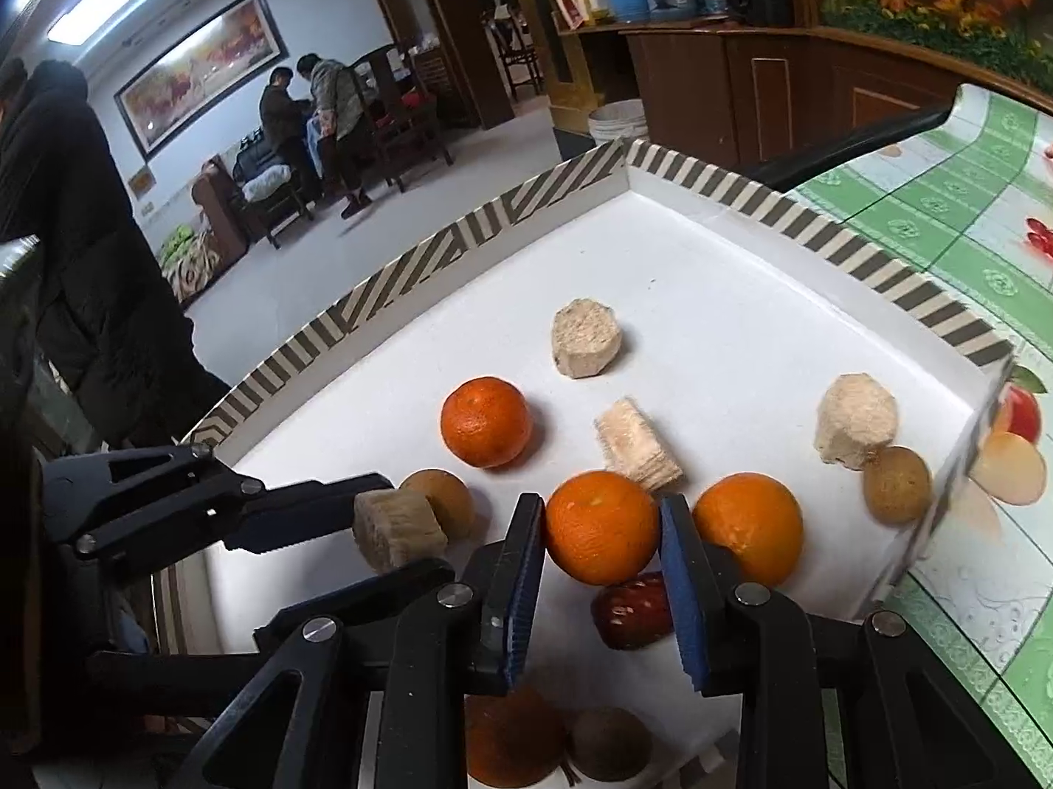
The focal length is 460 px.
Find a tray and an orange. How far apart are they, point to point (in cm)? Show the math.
Tray: at (739, 297), depth ≈ 18.9 cm
Orange: at (600, 520), depth ≈ 10.8 cm
Offset across the image ≈ 9.6 cm
Depth offset = 18.9 - 10.8 = 8.1 cm
Distance = sqrt(offset across the image^2 + depth offset^2) = sqrt(9.6^2 + 8.1^2) = 12.6 cm
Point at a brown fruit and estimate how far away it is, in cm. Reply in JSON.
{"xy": [449, 496], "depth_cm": 14.2}
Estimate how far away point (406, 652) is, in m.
0.06
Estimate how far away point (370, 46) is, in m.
2.97
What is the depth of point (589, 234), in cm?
23.5
